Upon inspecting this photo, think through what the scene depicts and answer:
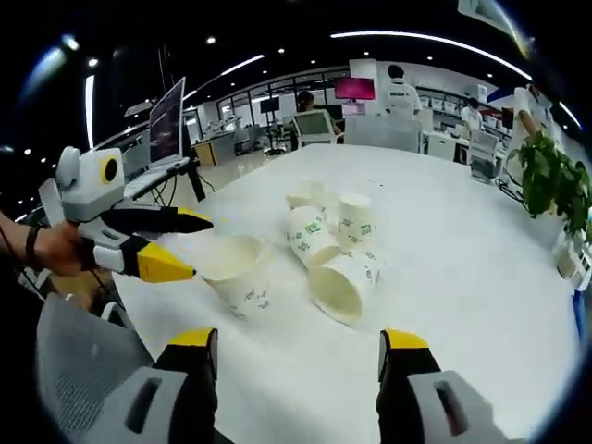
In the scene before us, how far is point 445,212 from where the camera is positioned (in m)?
0.364

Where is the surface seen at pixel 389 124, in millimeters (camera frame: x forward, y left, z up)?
(857, -514, 631)

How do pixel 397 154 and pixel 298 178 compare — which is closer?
pixel 298 178

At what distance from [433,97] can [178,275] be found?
17.440 feet

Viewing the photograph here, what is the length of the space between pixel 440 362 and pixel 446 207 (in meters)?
0.389

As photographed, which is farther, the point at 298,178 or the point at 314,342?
the point at 298,178

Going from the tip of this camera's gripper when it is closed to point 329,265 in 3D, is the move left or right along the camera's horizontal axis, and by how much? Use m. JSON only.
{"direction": "right", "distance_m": 0.021}

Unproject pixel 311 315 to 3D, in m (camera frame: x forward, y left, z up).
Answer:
(0.221, -0.016, -0.095)

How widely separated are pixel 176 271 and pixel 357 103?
3159 millimetres

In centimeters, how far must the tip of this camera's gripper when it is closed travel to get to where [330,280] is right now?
6.7

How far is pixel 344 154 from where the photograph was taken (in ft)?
2.710

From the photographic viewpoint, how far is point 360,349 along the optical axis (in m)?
0.176

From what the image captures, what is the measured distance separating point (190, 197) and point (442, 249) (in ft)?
10.232

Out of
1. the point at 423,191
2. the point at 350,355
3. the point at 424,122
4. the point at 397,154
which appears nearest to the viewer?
the point at 350,355

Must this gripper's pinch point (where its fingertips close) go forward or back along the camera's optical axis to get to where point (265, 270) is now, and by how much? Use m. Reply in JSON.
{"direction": "forward", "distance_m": 0.072}

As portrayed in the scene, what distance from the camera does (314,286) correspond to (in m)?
0.213

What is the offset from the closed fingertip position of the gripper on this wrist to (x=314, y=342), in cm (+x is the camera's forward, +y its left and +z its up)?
(6.4, -0.7, -6.1)

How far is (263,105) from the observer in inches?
131.32

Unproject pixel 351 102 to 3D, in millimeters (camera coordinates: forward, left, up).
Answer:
(2319, -804, 2041)

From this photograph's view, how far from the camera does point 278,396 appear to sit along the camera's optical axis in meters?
0.144

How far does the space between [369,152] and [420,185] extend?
1.476 ft

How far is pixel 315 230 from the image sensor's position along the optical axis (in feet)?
0.849

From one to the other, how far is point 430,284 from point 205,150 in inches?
195.68

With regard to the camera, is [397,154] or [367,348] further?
[397,154]

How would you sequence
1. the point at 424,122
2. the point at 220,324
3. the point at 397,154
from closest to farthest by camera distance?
the point at 220,324
the point at 397,154
the point at 424,122

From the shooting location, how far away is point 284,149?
4.119 metres

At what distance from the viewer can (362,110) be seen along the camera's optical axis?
7.724ft
